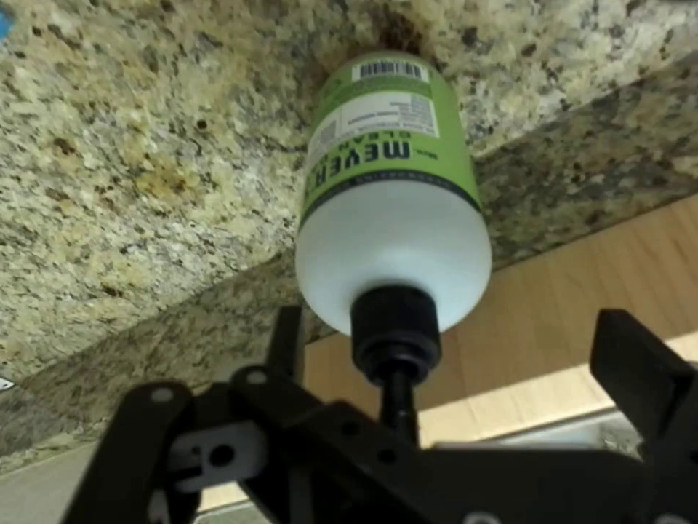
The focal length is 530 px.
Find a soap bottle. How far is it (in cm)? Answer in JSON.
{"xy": [392, 217], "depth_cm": 15.8}
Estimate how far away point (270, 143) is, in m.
0.275
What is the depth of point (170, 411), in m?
0.102
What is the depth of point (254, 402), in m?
0.106
